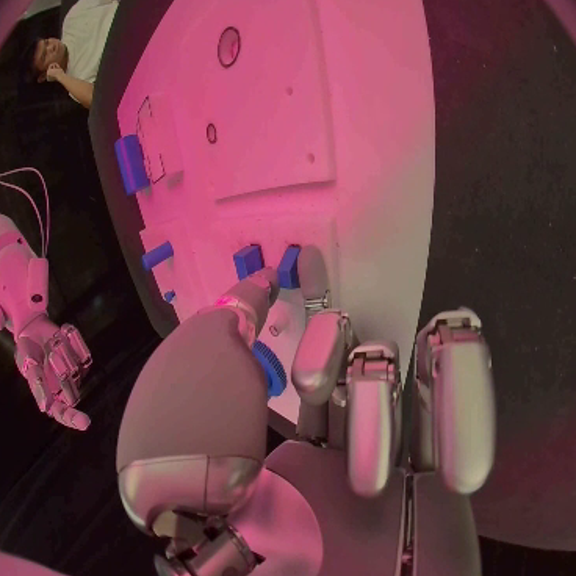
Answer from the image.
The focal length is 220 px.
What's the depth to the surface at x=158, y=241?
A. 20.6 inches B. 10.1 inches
B
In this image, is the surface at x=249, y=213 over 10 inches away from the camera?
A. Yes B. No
B
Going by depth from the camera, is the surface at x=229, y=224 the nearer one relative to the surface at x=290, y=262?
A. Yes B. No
B
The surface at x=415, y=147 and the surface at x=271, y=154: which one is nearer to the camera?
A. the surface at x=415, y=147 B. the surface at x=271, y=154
A
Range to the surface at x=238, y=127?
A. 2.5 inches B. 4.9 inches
B
